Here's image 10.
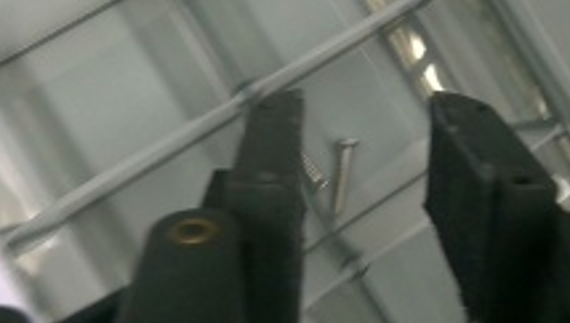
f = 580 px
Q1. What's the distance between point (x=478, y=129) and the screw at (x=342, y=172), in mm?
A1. 95

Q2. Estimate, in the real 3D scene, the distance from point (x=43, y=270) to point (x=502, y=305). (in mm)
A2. 137

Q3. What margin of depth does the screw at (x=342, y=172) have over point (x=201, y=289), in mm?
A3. 113

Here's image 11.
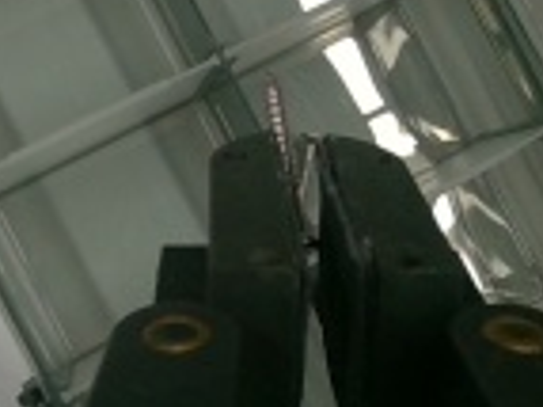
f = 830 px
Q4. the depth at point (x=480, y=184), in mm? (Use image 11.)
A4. 232

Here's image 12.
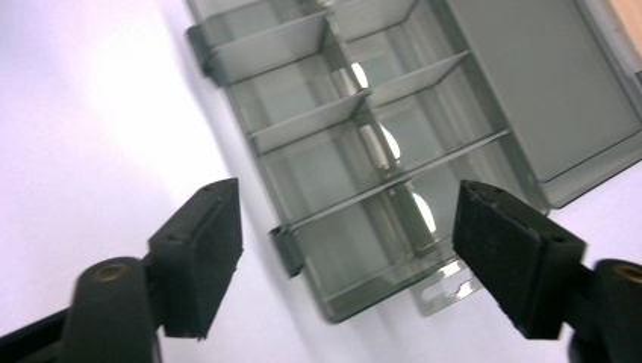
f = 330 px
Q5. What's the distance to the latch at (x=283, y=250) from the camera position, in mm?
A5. 165

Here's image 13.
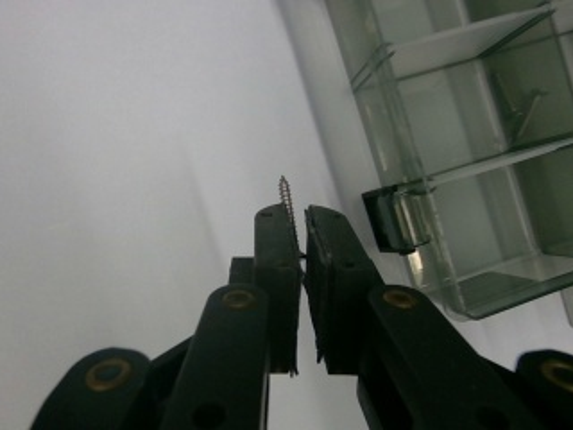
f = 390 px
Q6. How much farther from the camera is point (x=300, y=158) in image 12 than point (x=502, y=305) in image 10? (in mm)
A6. 126

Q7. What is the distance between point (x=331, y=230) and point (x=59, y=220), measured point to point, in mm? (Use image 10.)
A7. 78

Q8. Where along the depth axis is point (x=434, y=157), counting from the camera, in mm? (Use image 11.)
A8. 230

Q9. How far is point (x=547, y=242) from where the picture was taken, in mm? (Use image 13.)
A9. 178

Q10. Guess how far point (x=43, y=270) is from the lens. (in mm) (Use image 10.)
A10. 172

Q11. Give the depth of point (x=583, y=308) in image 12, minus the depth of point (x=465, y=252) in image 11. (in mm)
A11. -166

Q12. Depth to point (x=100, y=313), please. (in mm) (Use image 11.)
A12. 210

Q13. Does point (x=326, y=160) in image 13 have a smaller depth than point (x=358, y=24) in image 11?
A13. yes

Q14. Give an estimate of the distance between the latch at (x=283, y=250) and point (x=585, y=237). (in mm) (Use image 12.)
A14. 199

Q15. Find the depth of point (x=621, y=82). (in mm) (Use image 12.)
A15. 229

